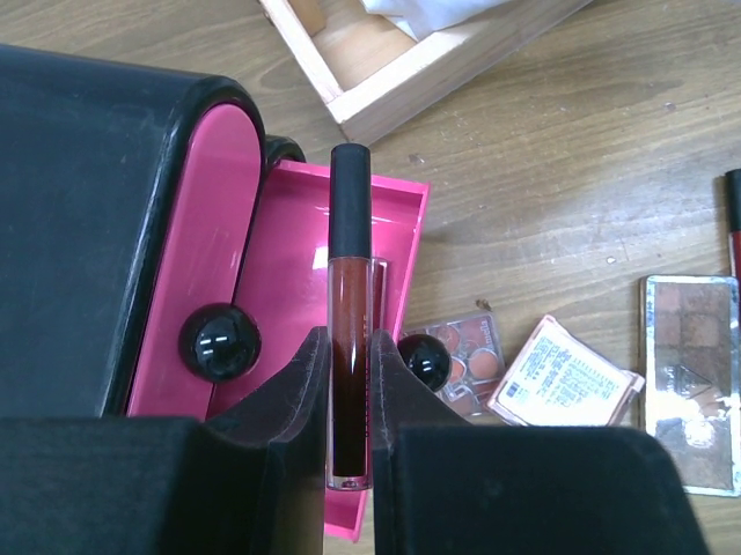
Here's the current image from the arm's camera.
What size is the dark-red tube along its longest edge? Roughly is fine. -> approximately 10 cm
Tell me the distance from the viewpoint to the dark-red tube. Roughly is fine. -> approximately 13 cm
